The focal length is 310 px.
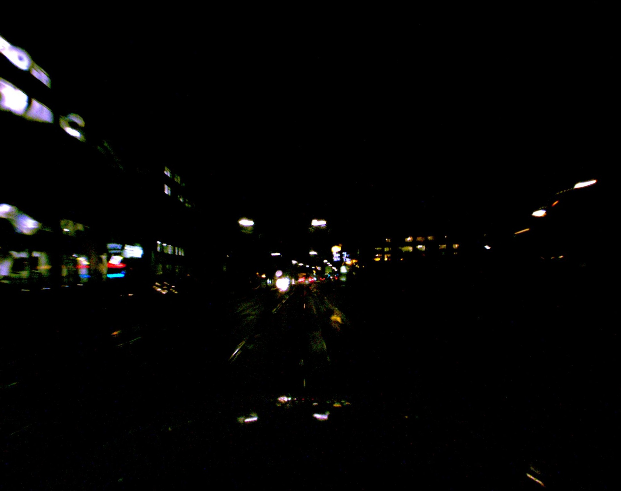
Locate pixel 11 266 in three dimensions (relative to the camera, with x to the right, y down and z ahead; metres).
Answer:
(-21.93, 1.52, 22.27)

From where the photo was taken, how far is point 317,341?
24.4 ft

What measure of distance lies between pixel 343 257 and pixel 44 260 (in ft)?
169

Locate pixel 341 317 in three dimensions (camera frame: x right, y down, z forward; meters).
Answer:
(1.28, 2.83, 12.09)

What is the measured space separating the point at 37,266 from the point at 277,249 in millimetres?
21440

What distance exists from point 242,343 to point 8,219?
30.9 meters

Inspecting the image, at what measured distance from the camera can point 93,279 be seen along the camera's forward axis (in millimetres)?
30735

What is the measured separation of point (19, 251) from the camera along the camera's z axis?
2289cm

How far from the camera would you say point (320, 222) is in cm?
3602

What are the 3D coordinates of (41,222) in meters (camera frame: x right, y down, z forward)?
(-21.93, -1.86, 25.20)

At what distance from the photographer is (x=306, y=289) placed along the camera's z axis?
52766 millimetres

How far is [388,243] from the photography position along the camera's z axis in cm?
3145

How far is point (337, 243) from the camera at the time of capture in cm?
6123

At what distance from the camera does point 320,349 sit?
6.79 metres

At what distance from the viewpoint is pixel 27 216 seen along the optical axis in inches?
949

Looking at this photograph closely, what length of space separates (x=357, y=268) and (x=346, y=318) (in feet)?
100

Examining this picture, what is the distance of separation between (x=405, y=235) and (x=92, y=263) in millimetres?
31197
